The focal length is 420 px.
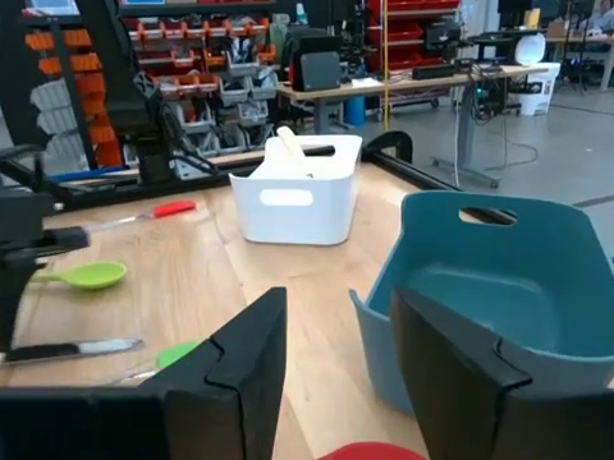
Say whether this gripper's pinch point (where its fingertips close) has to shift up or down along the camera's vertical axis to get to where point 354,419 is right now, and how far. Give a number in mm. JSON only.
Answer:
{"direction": "down", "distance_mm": 101}

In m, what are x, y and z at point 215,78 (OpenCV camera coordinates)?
(-0.481, -0.795, 2.160)

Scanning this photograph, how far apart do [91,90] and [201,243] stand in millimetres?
2190

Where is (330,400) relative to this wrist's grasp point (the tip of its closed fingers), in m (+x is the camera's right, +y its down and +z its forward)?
(0.008, 0.094, 0.165)

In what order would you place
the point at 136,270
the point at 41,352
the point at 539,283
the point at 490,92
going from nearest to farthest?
the point at 41,352 → the point at 539,283 → the point at 136,270 → the point at 490,92

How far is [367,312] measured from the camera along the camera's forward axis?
225 mm

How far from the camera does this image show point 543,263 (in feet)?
1.161

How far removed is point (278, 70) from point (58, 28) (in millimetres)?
1150

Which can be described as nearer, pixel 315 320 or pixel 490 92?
pixel 315 320

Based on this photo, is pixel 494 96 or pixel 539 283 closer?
pixel 539 283

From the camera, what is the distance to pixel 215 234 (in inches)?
20.13

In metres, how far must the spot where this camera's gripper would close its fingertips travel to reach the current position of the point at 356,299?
0.129

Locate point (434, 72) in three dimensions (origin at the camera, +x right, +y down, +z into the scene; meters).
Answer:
(0.789, -0.981, 2.586)

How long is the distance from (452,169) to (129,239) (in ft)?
10.128

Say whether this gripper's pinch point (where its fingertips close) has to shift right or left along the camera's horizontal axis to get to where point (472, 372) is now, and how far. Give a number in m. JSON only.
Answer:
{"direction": "right", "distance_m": 0.018}

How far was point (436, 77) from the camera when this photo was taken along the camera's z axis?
257.4 centimetres

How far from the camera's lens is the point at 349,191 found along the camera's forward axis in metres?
0.441

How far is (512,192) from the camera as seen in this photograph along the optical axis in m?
2.816

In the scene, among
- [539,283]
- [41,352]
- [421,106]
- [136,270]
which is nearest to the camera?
[41,352]

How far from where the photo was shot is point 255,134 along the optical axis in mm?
2346

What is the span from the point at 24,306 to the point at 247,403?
0.421 meters

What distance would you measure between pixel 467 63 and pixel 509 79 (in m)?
0.662

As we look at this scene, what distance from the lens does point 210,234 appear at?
1.680ft

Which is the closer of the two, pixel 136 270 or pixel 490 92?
pixel 136 270

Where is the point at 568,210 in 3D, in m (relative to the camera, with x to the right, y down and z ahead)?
(0.206, -0.016, 0.329)

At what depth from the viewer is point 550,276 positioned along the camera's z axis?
0.346 m

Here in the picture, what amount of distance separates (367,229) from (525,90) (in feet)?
14.483
